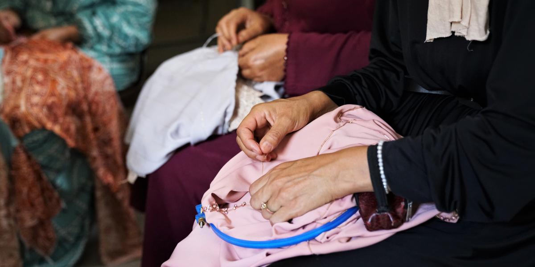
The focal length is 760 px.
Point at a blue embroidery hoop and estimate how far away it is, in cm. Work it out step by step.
Position in the image: (278, 240)
Edge pixels: (197, 221), (357, 210)
Size in the image = √((357 − 197)² + (221 − 210)²) = 160 px
True size ≈ 18.9 cm
Distance = focal length × true size / size in the image = 760 × 18.9 / 160 = 89.8 cm
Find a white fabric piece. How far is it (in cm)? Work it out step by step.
Position in the image: (184, 106)
Edge pixels: (126, 158), (236, 58)
Size in the image = √((236 − 126)² + (158 − 58)²) = 149 px
True size ≈ 25.5 cm
Distance = focal length × true size / size in the image = 760 × 25.5 / 149 = 130.1 cm
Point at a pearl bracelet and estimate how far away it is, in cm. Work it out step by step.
Position in the image: (381, 166)
Edge pixels: (379, 141), (387, 193)
Size in the image = √((387 − 379)² + (193 − 141)²) = 53 px
True size ≈ 6.1 cm
Distance = focal length × true size / size in the image = 760 × 6.1 / 53 = 87.5 cm
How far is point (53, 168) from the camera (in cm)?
163.2
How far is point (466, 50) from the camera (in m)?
0.94
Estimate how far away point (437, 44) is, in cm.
98.3
